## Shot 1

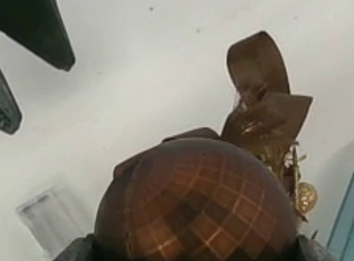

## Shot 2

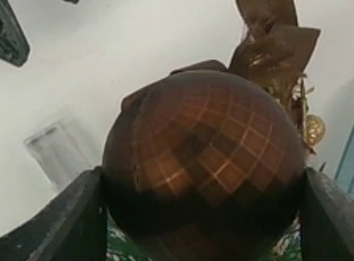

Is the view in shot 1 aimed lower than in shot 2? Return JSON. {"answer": "no"}
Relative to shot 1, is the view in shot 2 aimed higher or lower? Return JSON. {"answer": "lower"}
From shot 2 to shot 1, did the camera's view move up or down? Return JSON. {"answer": "up"}
